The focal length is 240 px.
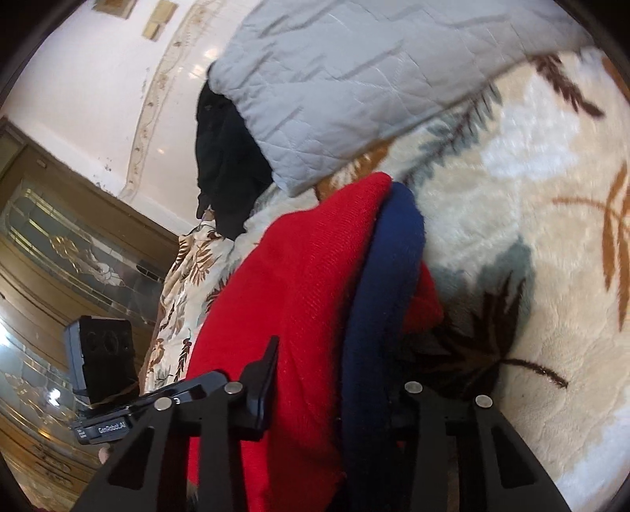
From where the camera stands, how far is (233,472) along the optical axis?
45 millimetres

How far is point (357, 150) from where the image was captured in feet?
0.810

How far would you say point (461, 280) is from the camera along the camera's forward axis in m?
0.128

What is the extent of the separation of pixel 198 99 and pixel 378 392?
0.826m

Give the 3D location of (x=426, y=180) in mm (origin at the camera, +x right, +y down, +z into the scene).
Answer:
(90, -82, 178)

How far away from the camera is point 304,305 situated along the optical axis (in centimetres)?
9.4

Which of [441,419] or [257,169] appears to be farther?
[257,169]

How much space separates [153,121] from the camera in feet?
2.166

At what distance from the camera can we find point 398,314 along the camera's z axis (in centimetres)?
9.8

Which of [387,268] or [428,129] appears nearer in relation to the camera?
[387,268]

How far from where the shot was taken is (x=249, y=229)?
17.65 inches

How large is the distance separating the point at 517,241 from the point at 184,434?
18.4 centimetres

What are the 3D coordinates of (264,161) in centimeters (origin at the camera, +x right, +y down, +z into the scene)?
(-11.6, -24.3, 45.6)

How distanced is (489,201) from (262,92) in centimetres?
31.1

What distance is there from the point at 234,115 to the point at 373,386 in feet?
1.752

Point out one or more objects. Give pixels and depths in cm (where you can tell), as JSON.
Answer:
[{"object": "red cloth", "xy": [299, 299], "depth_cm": 9.8}, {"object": "navy blue band", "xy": [378, 299]}]

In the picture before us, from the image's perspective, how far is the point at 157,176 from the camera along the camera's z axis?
3.119ft

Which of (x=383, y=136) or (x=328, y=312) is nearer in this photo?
(x=328, y=312)
